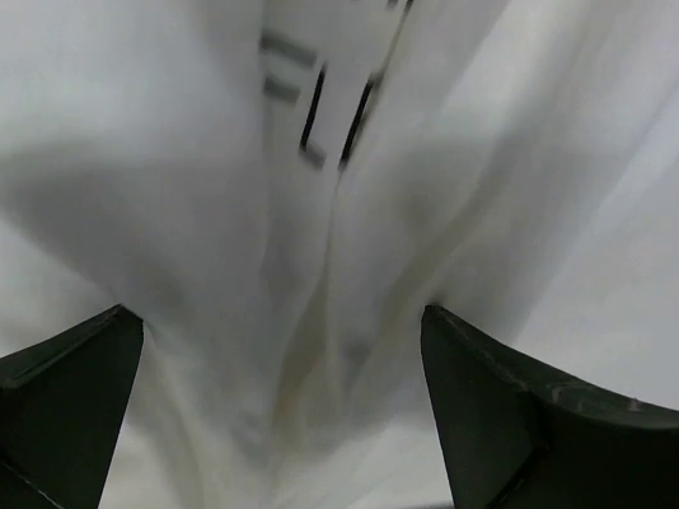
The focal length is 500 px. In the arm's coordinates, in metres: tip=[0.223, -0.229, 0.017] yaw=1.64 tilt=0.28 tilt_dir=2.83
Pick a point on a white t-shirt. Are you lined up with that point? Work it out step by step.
White t-shirt: at (271, 150)
Where the gripper would land: (278, 309)
Error right in the image: about 0.000 m
Error up in the image: about 0.051 m
Image right, in the arm's axes = (cos(yaw), sin(yaw)) = (cos(1.64), sin(1.64)) = (-0.069, 0.998)
Image up, in the arm's axes = (-sin(yaw), cos(yaw)) = (-0.998, -0.069)
Move = error right * image right + error up * image up = 0.000 * (-0.069, 0.998) + 0.051 * (-0.998, -0.069) = (-0.051, -0.004) m
Goal = tip + move = (0.223, -0.229) + (-0.051, -0.004) = (0.172, -0.233) m
Length of the move = sqrt((-0.051)^2 + (-0.004)^2) = 0.051 m
Lined up (within 0.02 m)? 0.051 >= 0.02, so no
